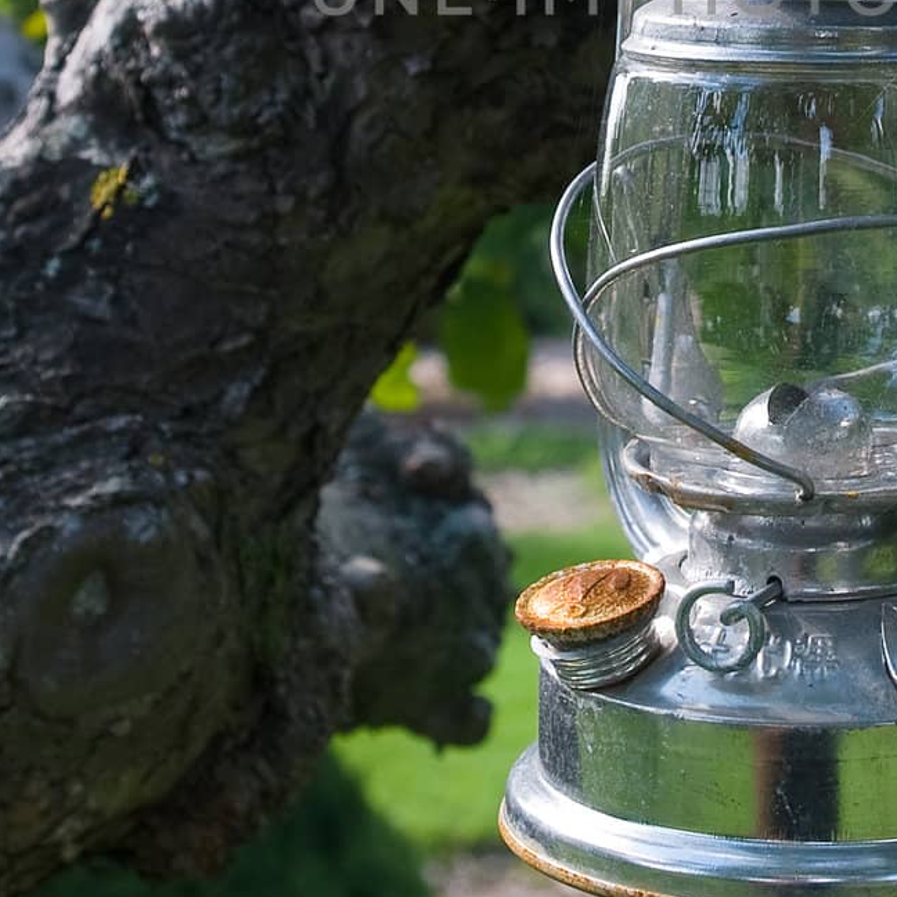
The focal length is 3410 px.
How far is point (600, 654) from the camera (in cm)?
64.8
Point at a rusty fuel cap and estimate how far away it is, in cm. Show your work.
Pixel: (594, 620)
Endpoints: (530, 636), (660, 602)
Apparent size = sqrt((660 - 530)^2 + (636 - 602)^2) = 134 px
Physical size ≈ 2.6 cm
Depth = focal length * physical size / apparent size = 3410 * 2.6 / 134 = 66.2 cm
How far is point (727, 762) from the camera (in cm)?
63.4
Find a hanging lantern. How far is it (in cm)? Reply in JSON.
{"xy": [821, 270], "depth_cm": 71.5}
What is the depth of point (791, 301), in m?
0.71
